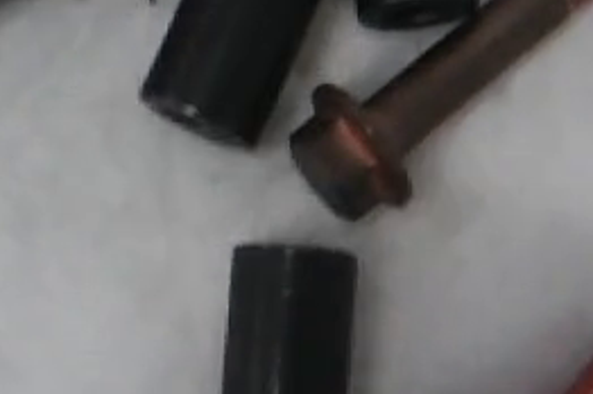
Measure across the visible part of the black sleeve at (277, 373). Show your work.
Physical size ≈ 1.7 cm
Endpoints: (222, 369), (348, 379)
Apparent size = √((348 - 222)² + (379 - 369)²) = 126 px
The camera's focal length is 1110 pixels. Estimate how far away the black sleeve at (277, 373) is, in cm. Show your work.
Distance = focal length · physical size / apparent size = 1110 · 1.7 / 126 = 15.0 cm
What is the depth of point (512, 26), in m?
0.163
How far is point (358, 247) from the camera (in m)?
0.166
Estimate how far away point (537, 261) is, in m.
0.170
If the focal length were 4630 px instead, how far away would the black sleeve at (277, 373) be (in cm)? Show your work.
Distance = focal length · physical size / apparent size = 4630 · 1.7 / 126 = 62.5 cm
